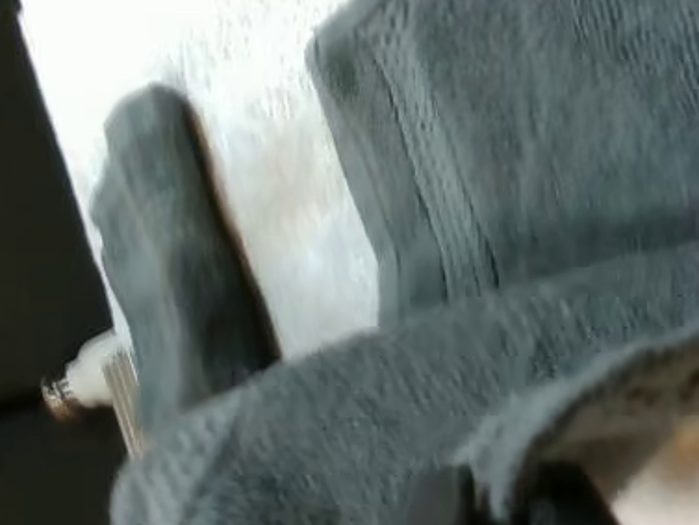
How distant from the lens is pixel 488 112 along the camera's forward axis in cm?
32.8

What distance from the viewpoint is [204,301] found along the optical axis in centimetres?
50.8

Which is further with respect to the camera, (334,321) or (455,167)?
(334,321)

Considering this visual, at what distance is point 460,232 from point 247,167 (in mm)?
158

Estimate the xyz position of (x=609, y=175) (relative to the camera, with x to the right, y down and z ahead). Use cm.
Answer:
(6.7, -2.3, 28.7)

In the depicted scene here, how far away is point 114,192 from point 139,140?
7.0cm

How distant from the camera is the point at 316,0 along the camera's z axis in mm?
399

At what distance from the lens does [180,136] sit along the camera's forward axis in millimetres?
518

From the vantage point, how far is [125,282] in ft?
1.995

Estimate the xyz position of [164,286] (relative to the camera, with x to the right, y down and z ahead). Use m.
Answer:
(-0.085, 0.011, 0.529)

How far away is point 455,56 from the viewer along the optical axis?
13.06 inches

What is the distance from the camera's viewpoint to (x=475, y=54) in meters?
0.325

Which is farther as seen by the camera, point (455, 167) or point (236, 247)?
point (236, 247)

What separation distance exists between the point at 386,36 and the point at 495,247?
76 millimetres

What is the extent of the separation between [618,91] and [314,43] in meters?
0.142

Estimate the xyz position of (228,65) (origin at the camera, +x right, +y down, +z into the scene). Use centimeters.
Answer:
(-5.0, -8.2, 48.1)

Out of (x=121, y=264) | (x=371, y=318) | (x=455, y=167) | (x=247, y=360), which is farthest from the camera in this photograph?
(x=121, y=264)

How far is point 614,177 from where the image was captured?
0.284m

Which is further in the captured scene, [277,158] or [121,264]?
[121,264]

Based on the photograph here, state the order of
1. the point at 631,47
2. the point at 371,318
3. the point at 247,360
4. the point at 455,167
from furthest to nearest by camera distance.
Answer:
the point at 247,360
the point at 371,318
the point at 455,167
the point at 631,47

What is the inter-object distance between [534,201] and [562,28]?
5.2 cm

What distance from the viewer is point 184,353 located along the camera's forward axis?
519 mm

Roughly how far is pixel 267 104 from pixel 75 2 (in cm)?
23.8
